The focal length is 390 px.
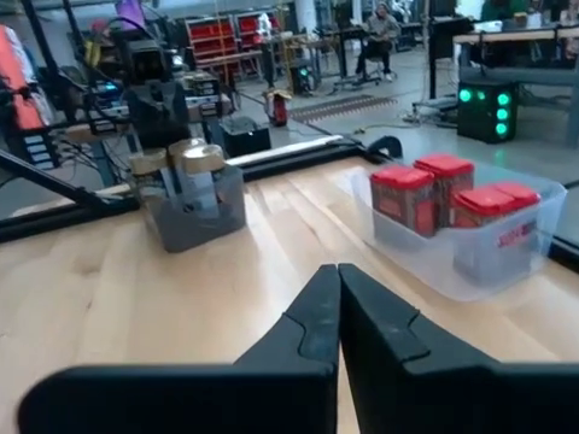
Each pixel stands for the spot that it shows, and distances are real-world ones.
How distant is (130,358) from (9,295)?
25.9cm

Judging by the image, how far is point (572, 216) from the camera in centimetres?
202.1

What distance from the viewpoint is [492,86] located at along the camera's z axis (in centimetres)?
304.0

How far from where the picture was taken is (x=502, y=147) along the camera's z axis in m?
3.084

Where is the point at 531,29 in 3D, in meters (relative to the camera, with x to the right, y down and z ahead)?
(1.787, -1.385, 2.850)

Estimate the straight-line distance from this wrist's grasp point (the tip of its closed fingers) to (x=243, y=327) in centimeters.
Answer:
29.3

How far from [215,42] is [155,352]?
15.245 feet

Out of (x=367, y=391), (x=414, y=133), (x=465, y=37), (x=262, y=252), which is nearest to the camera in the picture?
(x=367, y=391)

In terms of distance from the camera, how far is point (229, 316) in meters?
0.400

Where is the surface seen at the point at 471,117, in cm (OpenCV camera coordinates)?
(153.8, -84.2, 329.7)

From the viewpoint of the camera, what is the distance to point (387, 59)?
494.1 cm

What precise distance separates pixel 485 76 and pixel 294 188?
127.91 inches

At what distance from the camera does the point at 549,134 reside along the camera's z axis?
3154 millimetres

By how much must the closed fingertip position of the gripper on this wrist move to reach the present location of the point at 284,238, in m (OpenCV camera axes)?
(-0.021, 0.010, 0.425)

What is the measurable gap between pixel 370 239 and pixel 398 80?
5290mm

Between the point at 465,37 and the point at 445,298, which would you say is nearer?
the point at 445,298

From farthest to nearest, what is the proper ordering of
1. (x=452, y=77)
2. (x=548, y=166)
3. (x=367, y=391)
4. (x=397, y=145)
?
1. (x=452, y=77)
2. (x=548, y=166)
3. (x=397, y=145)
4. (x=367, y=391)

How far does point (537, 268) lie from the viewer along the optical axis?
38.0 cm

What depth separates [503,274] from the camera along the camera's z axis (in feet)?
1.175

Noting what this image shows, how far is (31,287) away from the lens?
527mm

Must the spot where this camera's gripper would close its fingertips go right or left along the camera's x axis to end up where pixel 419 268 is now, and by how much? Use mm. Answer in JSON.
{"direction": "right", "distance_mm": 117}

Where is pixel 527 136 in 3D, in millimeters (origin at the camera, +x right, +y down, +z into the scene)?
(1978, -665, 3210)

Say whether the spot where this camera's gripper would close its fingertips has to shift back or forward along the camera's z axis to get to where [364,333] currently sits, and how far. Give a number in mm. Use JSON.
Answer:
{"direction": "back", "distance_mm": 33}

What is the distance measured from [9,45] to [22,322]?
10.174 ft

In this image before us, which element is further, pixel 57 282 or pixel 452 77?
pixel 452 77

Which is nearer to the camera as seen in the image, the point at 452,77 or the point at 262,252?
the point at 262,252

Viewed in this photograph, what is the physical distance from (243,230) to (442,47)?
4061 millimetres
